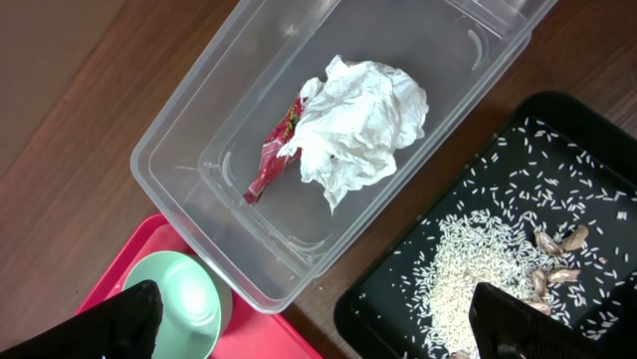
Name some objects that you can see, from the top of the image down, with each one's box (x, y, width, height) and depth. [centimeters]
clear plastic container: [131, 0, 424, 313], 35.9 cm
crumpled white tissue: [278, 56, 151, 157], 29.5 cm
black tray: [334, 92, 303, 266], 28.0 cm
red wrapper: [244, 96, 60, 107], 32.9 cm
red tray: [76, 214, 245, 145], 34.4 cm
brown garlic clove: [563, 224, 25, 27], 27.3 cm
brown garlic clove: [534, 232, 29, 24], 27.9 cm
green cup: [123, 251, 109, 108], 34.8 cm
brown garlic clove: [547, 268, 33, 15], 27.3 cm
brown garlic clove: [531, 269, 16, 29], 27.7 cm

